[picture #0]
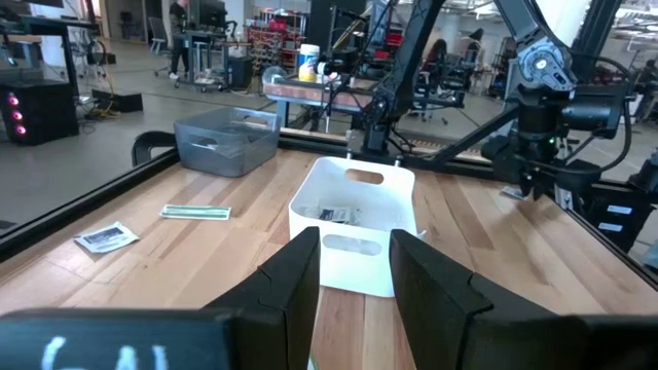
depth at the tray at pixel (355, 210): 0.504 m.
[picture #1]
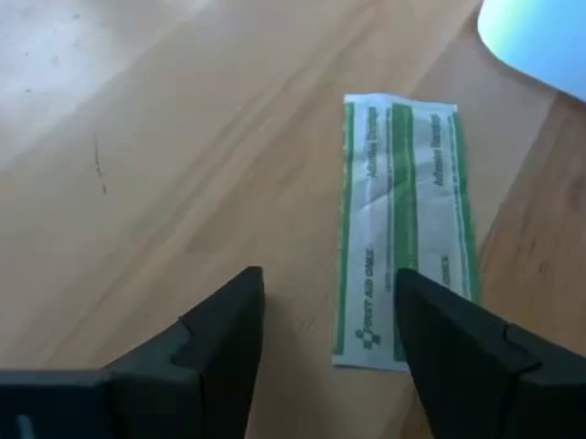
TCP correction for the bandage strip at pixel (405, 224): Right: 0.020 m; up: 0.015 m.
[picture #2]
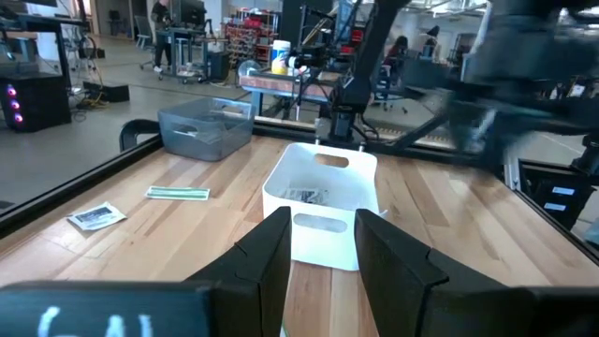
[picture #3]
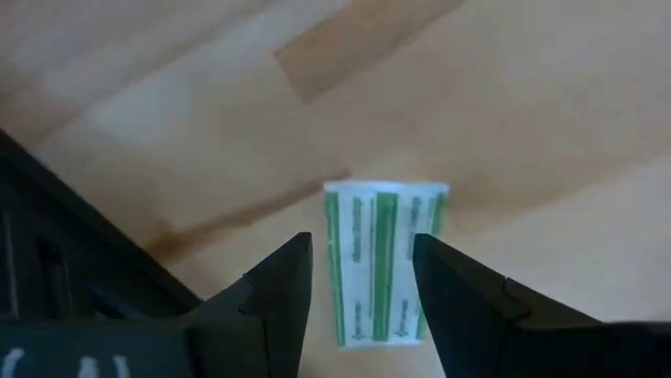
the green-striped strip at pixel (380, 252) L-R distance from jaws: Right: 0.007 m.
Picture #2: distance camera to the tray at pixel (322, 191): 0.504 m.
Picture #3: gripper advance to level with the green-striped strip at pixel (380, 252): 0.024 m.
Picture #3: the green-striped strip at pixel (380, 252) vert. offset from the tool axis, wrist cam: Down: 0.014 m.
